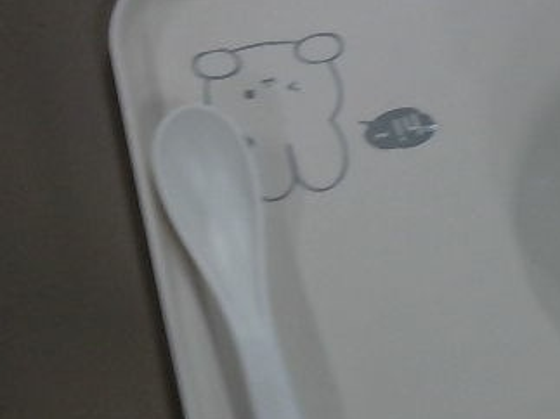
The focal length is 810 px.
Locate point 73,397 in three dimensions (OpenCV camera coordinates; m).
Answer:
(-0.074, 0.068, 0.292)

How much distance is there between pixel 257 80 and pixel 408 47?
62 millimetres

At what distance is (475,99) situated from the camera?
1.052 ft

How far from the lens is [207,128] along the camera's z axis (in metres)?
0.292

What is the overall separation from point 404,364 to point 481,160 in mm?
85

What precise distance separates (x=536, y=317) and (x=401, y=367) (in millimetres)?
56

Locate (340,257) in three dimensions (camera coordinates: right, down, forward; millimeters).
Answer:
(23, 18, 307)

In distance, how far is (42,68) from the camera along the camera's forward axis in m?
0.309

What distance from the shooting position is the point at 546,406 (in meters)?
0.305

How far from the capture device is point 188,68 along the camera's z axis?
1.026ft

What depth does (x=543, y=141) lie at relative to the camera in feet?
1.051

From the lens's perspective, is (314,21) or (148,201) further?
(314,21)

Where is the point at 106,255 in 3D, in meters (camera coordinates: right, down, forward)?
(-0.064, 0.017, 0.300)

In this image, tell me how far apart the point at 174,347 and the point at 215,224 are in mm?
46

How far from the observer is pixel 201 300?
0.297 m

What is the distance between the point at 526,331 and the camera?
0.309m

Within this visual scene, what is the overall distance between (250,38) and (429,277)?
4.58 inches

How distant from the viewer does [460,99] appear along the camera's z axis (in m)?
0.320

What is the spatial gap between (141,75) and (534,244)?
0.544 feet

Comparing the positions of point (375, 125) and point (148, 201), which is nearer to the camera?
point (148, 201)

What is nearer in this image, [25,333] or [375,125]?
[25,333]
